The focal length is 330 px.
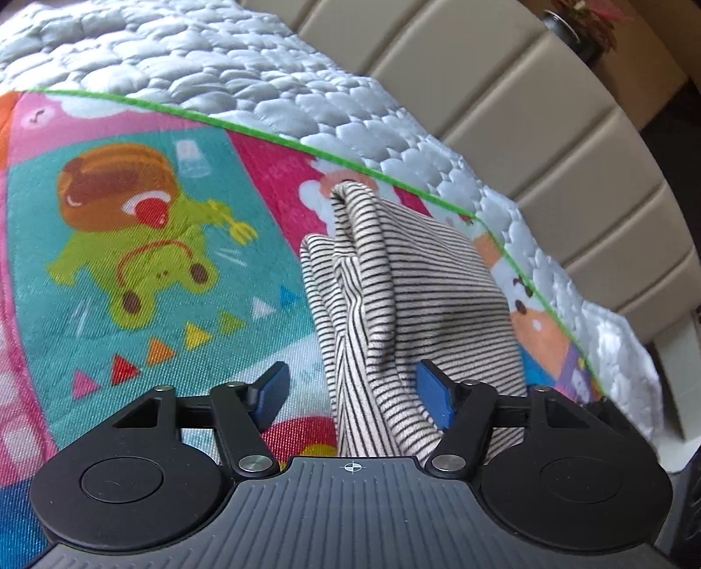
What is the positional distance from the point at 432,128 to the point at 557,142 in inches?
9.49

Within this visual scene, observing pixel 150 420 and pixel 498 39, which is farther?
pixel 498 39

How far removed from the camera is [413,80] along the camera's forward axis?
508 mm

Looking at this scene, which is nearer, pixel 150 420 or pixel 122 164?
pixel 150 420

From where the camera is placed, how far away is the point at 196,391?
14.7cm

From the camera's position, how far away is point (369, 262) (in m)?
0.15

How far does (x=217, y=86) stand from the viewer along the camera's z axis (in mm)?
282

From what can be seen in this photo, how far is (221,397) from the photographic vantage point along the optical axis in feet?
0.29

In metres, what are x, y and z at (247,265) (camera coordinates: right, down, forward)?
(-0.066, -0.016, 0.203)

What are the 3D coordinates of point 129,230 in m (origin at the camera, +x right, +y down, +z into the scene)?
(-0.134, -0.036, 0.163)

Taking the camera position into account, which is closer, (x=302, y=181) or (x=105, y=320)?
(x=105, y=320)

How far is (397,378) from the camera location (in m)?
0.14

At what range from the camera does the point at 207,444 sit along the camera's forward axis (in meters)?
0.13

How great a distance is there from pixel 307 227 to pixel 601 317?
0.68 metres

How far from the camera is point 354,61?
1.711 feet

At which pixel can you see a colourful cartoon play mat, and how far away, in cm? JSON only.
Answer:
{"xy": [145, 272], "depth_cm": 16.0}

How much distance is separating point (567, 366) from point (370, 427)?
0.33 m

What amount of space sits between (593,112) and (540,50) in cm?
14.4
